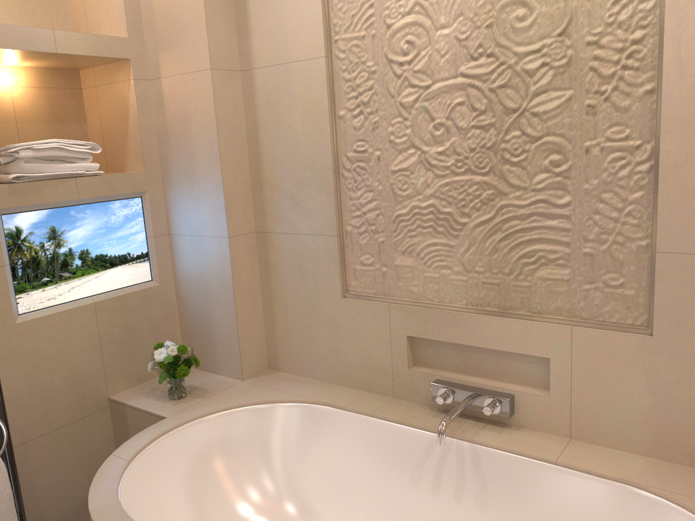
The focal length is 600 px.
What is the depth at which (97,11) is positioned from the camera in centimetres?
246

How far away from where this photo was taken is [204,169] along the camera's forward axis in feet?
7.80

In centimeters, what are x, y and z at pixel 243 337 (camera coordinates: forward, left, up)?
(247, 43, -32)

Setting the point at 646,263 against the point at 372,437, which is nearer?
the point at 646,263

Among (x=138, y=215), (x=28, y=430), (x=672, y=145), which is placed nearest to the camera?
(x=672, y=145)

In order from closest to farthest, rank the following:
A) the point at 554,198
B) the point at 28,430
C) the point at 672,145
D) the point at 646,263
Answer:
the point at 672,145
the point at 646,263
the point at 554,198
the point at 28,430

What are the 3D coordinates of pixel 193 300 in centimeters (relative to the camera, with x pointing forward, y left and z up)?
(258, 66, -17)

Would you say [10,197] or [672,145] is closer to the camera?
[672,145]

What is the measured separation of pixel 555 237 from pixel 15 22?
221 cm

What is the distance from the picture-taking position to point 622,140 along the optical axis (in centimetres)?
163

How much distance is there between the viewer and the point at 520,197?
1831 mm

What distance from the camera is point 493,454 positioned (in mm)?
1845

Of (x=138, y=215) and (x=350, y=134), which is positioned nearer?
(x=350, y=134)

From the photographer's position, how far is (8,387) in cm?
209

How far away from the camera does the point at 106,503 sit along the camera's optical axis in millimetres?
1669

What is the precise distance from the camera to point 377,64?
2034 millimetres

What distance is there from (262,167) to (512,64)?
1.06 metres

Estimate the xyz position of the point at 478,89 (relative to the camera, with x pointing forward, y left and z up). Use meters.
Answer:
(1.84, -0.40, 0.52)

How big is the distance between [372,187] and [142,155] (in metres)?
1.00

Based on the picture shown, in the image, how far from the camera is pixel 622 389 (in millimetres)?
1734

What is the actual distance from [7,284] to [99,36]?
0.98 m

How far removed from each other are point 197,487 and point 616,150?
5.72 ft

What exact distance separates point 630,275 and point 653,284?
2.5 inches
